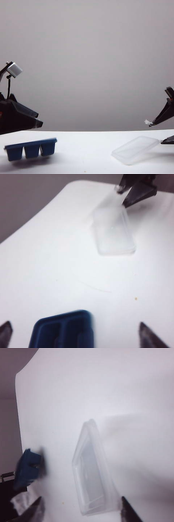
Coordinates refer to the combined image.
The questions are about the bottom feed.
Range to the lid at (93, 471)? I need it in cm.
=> 19.2 centimeters
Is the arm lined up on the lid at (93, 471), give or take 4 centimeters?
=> no
